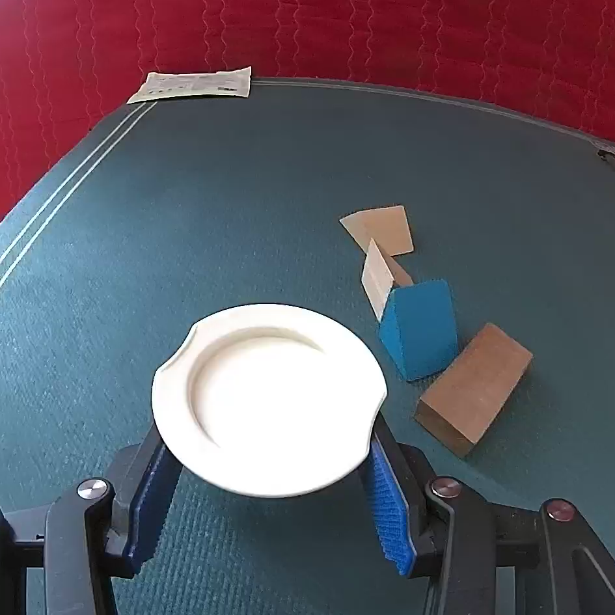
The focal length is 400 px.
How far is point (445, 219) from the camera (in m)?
0.246
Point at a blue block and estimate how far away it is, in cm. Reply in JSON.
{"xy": [417, 329], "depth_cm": 15.7}
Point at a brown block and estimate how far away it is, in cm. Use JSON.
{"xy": [471, 390], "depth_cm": 13.8}
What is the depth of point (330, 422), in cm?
10.8
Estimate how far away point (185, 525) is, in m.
0.117
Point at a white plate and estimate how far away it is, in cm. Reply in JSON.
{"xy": [269, 399], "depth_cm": 11.3}
